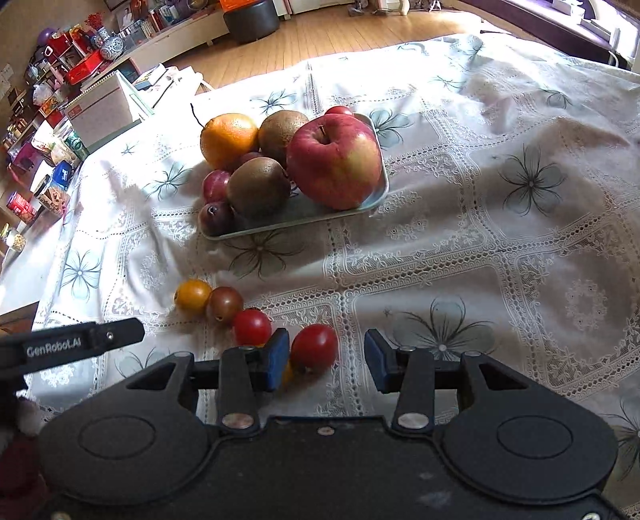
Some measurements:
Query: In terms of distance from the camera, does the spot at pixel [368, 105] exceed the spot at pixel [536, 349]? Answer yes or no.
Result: yes
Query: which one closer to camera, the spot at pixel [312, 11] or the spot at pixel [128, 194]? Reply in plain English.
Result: The spot at pixel [128, 194] is closer to the camera.
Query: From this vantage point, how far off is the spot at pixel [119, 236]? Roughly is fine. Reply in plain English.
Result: The camera is 32 centimetres from the spot at pixel [119, 236].
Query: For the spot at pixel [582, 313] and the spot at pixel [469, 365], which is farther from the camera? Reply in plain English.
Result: The spot at pixel [582, 313], I'd say.
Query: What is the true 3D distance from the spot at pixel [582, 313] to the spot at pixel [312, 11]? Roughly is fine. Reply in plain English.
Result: That's roughly 280 centimetres.
